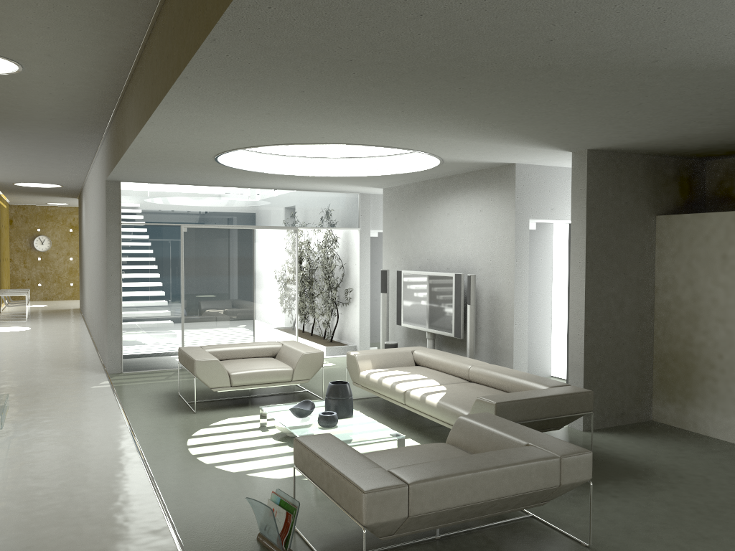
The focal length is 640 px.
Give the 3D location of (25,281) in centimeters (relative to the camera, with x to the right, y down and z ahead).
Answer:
(-1168, 21, 2175)

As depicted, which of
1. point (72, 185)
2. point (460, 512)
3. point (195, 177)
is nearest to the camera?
point (460, 512)

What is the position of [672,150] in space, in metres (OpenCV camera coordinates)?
(2.90, -1.19, 6.07)

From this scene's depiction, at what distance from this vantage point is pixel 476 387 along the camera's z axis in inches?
241

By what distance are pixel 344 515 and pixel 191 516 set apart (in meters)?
0.99

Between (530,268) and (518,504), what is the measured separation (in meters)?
4.11

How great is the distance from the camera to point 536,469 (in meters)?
3.49

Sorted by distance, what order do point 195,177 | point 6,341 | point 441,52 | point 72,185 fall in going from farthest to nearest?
point 72,185
point 6,341
point 195,177
point 441,52

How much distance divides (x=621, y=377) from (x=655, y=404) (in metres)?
0.55

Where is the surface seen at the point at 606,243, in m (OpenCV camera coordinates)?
(2.33, -0.31, 6.18)

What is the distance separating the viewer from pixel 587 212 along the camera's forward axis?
6.06 meters

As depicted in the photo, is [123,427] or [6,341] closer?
[123,427]

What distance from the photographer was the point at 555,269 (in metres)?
7.49

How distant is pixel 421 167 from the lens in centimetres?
756

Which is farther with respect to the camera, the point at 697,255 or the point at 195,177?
the point at 195,177

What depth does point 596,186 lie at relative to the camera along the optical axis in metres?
6.09

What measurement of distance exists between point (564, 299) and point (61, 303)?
18433 millimetres

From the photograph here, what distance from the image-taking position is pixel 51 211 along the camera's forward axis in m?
22.0

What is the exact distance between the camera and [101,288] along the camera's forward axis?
9889 millimetres

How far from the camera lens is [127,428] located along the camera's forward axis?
20.2 feet

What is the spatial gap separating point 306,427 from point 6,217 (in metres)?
18.9

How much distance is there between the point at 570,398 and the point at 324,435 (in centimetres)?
227

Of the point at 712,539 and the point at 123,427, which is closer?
the point at 712,539
